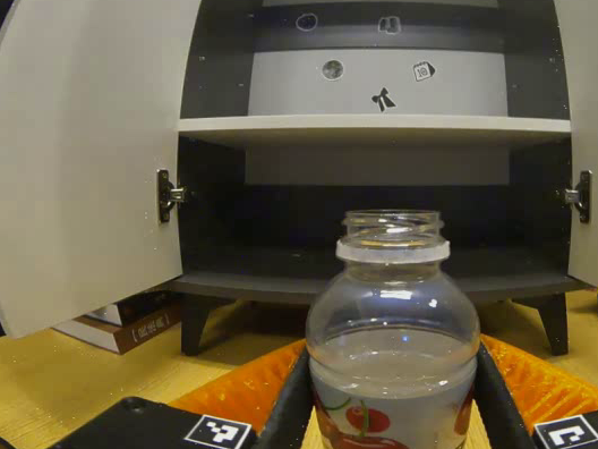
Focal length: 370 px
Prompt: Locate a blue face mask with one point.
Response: blue face mask not visible

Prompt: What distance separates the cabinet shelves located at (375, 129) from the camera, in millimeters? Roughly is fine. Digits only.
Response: 356

